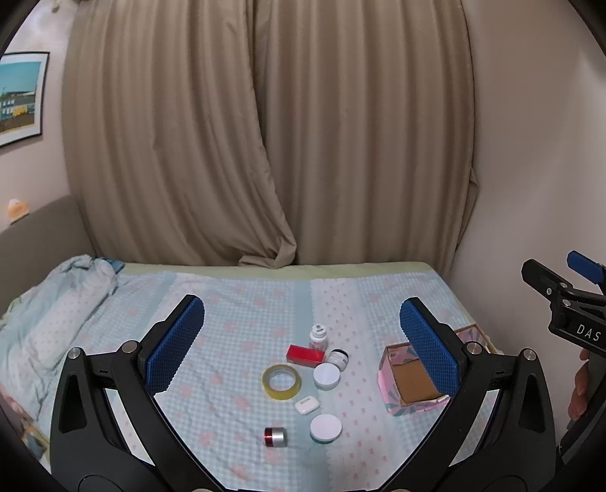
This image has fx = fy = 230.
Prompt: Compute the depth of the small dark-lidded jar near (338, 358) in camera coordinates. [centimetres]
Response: 55.7 centimetres, roughly.

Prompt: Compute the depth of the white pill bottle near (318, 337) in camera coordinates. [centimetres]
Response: 57.6 centimetres, roughly.

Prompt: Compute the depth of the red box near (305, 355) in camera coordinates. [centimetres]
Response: 57.0 centimetres, roughly.

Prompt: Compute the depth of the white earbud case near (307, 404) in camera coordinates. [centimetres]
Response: 45.9 centimetres, roughly.

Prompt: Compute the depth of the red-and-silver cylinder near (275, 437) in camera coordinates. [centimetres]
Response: 35.1 centimetres, roughly.

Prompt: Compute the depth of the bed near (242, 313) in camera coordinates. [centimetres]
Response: 77.7 centimetres, roughly.

